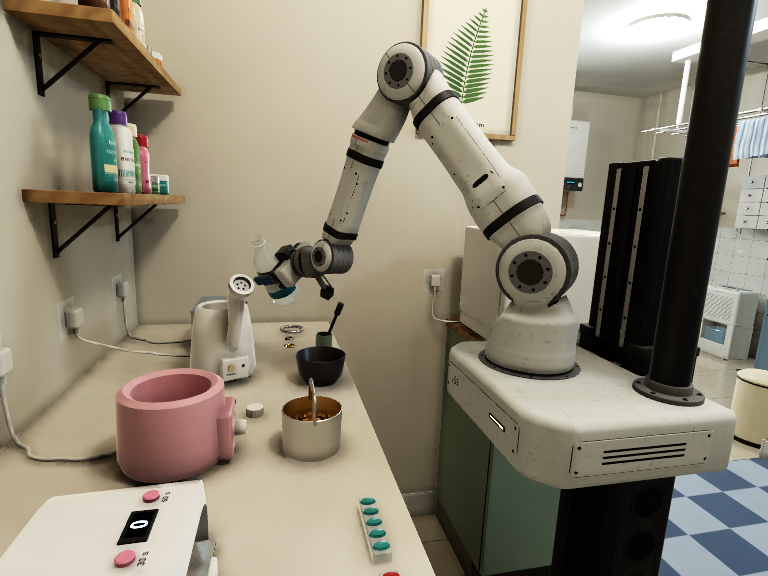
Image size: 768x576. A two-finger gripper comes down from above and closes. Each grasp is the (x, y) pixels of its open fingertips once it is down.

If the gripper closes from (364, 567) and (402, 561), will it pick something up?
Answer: No

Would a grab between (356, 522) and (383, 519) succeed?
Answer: Yes

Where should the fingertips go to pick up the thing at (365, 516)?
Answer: [[355, 533], [390, 528]]

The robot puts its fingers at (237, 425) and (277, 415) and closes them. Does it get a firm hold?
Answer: No

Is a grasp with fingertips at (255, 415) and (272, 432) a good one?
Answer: No

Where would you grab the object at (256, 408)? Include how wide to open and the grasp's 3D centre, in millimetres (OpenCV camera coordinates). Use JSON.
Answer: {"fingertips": [[233, 417], [273, 409]], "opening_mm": 74, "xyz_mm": [-244, 235, 848]}

